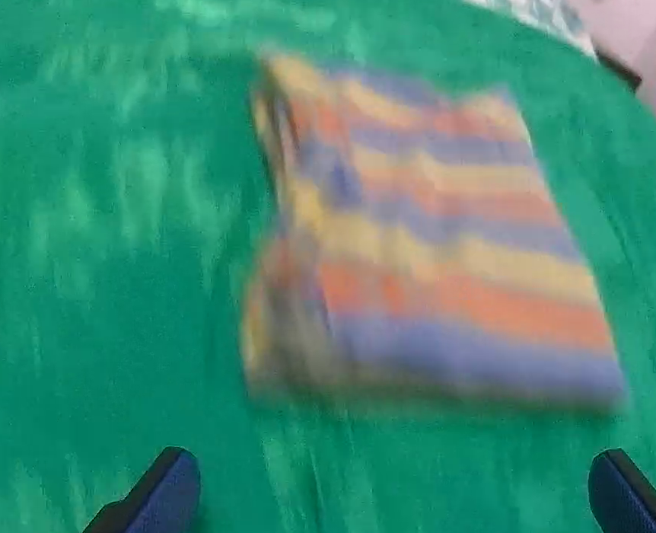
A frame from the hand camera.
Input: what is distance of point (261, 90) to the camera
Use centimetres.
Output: around 30.3 cm
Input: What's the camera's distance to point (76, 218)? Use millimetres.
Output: around 199 mm
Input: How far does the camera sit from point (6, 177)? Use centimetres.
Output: around 20.4 cm
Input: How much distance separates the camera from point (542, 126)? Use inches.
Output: around 17.1 in
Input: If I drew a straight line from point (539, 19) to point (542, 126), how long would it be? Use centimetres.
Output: around 86.8 cm
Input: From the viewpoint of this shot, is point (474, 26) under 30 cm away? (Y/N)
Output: N
